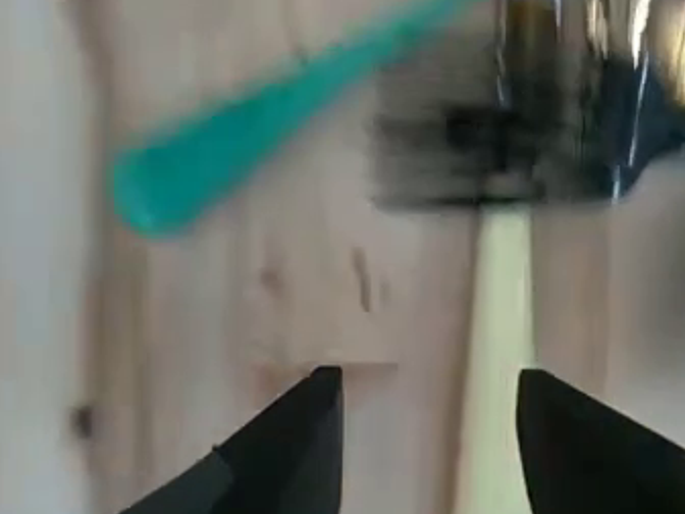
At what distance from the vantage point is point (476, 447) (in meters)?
0.17

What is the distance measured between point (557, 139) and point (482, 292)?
42mm

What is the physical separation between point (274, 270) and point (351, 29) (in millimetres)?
59

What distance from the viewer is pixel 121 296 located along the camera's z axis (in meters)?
0.15

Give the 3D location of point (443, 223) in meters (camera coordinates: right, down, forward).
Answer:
(0.025, -0.008, 0.163)

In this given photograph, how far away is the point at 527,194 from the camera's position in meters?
0.16

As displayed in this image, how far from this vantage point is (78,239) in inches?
5.98

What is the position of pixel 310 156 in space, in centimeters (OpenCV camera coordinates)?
(-0.7, -2.3, 15.7)

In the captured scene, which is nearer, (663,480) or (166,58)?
(663,480)

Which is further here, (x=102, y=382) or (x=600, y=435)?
(x=102, y=382)

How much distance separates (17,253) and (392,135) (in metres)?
0.09

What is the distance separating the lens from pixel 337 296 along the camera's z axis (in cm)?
16.1

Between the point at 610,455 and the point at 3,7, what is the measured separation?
147 millimetres

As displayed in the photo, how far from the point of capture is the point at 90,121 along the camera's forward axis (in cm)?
15.1

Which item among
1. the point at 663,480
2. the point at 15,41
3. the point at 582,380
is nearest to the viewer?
the point at 663,480

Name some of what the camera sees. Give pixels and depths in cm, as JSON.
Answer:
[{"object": "cream-handled fork", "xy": [492, 429], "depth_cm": 16.7}]

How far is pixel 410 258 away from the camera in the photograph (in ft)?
0.53

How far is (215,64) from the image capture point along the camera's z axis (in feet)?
0.50
